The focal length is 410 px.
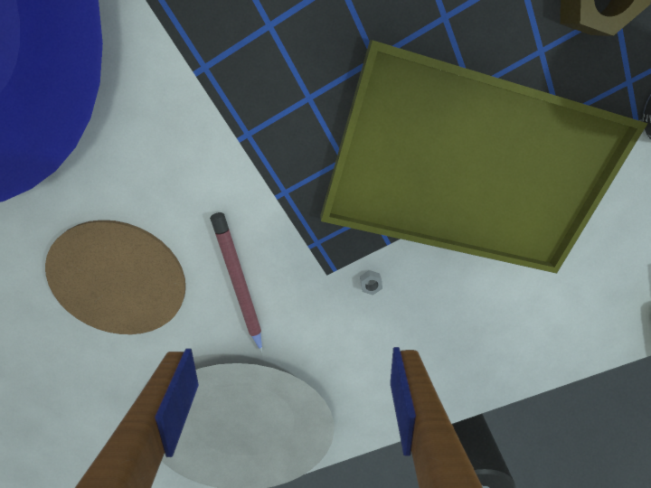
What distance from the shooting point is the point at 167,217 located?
0.959 ft

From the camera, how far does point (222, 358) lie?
1.167 feet

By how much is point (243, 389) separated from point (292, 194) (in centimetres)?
19.1

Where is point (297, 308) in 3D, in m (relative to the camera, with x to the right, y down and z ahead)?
(-0.023, 0.053, 0.335)

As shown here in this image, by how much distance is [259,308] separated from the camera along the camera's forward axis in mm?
333

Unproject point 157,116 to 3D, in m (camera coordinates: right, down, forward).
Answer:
(-0.107, -0.081, 0.260)

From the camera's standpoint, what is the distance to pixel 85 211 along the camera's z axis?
28.7cm

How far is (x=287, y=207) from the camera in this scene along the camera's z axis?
29.3 cm

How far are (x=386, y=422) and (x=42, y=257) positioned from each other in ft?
1.093

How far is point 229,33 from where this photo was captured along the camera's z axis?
241mm

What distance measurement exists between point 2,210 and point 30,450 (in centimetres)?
25.9

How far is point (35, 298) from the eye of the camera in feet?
1.044

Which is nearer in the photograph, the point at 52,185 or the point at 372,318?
the point at 52,185

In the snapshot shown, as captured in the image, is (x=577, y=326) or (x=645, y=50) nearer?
(x=645, y=50)

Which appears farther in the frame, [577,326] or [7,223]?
[577,326]

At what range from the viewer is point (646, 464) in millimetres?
1704

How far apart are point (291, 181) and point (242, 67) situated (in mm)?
78
